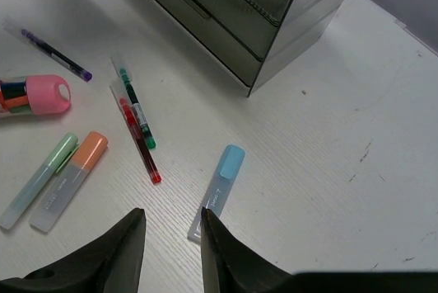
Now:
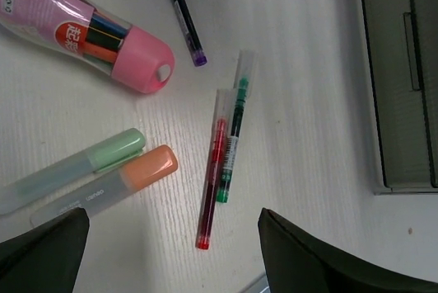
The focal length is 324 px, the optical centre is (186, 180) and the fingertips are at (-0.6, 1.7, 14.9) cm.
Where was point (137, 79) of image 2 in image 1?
[48, 104]
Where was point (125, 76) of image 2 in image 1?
[41, 107]
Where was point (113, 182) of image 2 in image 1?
[70, 170]
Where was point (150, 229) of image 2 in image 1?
[115, 190]
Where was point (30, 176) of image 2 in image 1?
[15, 197]
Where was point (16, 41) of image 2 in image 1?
out of view
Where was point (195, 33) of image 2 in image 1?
[74, 63]
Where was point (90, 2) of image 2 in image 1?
out of view
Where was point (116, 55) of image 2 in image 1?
[27, 97]
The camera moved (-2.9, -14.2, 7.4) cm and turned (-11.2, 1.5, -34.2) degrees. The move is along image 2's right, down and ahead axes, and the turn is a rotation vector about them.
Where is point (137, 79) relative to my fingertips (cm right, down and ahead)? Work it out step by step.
Same point in image 1: (48, 104)
Lens distortion: small
With the camera's turn undone = (48, 104) rotated by (11.2, -1.5, 34.2) degrees = (118, -41)
Parallax in y = -41 - 79 = -120 px
Pixels from centre = -41 - 180 = -221 px
Depth = (focal length · move down - pixels from centre · move ahead) / parallax = (324 · (-14.2) - (-221) · 7.4) / (-120) = (-4600.8 - (-1635.4)) / (-120) = -2965.4 / (-120) = 24.7 cm
Right of the camera = (x - centre x) · depth / focal length = (137 - 186) · 24.7 / 324 = -3.7 cm
Down from the camera = (y - centre y) · depth / focal length = (79 - 180) · 24.7 / 324 = -7.7 cm
Offset = (right, down, depth) - fingertips = (-3.7, -7.7, 24.7) - (-0.6, 1.7, 14.9) = (-3.1, -9.4, 9.8) cm
Would closing now pinch that exact spot? no
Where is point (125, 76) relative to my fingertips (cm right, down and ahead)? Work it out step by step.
Same point in image 1: (41, 107)
Lens distortion: small
With the camera's turn undone = (41, 107) rotated by (11.2, -1.5, 34.2) degrees = (110, -42)
Parallax in y = -42 - 76 = -118 px
Pixels from centre = -42 - 180 = -222 px
Depth = (focal length · move down - pixels from centre · move ahead) / parallax = (324 · (-14.2) - (-222) · 7.4) / (-118) = (-4600.8 - (-1642.8)) / (-118) = -2958 / (-118) = 25.1 cm
Right of the camera = (x - centre x) · depth / focal length = (125 - 186) · 25.1 / 324 = -4.7 cm
Down from the camera = (y - centre y) · depth / focal length = (76 - 180) · 25.1 / 324 = -8.1 cm
Offset = (right, down, depth) - fingertips = (-4.7, -8.1, 25.1) - (-0.6, 1.7, 14.9) = (-4.1, -9.8, 10.2) cm
Would closing now pinch that exact spot? no
